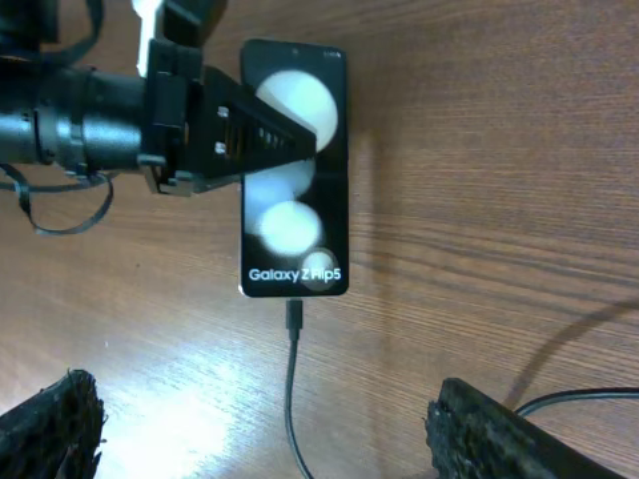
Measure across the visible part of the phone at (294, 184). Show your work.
True span ≈ 16.1 cm
Edges: (294, 43), (294, 296)
Span in pixels = 296 - 43 = 253 px
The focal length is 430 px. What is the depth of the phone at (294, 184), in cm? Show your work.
Depth = focal length * true span / span in pixels = 430 * 16.1 / 253 = 27.4 cm
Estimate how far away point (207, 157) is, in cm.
24.0
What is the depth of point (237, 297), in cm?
36.3
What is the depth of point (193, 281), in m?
0.397
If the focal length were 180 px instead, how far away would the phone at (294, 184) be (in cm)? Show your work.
Depth = focal length * true span / span in pixels = 180 * 16.1 / 253 = 11.5 cm
